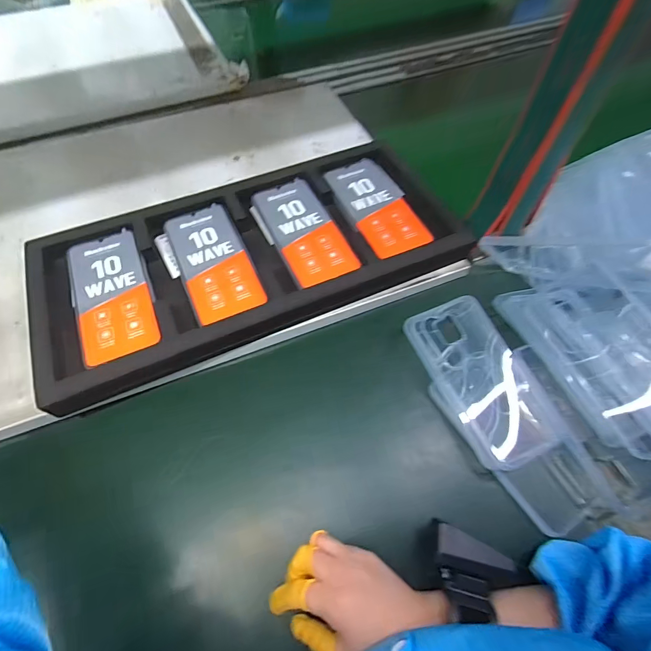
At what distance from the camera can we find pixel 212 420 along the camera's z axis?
1.267 ft

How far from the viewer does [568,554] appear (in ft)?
0.987

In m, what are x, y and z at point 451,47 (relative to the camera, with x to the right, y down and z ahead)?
(0.257, -0.565, 0.763)

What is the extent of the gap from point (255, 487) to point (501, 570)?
0.736 ft

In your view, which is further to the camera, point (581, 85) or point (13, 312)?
point (13, 312)

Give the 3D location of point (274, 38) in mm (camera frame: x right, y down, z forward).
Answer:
(-139, -787, 1028)

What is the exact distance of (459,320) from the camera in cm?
41.9

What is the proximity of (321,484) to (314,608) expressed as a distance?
0.339 ft

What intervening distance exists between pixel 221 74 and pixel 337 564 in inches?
31.38

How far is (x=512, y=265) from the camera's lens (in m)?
0.474

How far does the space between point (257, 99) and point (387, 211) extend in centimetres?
36.2

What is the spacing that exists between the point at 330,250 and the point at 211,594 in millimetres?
361

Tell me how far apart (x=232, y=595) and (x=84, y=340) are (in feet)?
0.927

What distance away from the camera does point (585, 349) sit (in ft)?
1.219

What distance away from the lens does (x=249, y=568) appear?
34.4cm

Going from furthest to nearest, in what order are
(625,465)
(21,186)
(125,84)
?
1. (125,84)
2. (21,186)
3. (625,465)

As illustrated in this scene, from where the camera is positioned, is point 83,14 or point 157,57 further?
point 83,14

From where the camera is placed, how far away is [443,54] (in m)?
0.760

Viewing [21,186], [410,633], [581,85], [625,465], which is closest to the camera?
[410,633]

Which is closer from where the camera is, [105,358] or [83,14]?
[105,358]

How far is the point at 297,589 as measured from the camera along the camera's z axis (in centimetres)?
29.0

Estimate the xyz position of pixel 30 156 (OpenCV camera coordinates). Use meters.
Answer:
(-0.444, -0.254, 0.563)

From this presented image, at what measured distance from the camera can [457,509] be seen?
1.149 ft
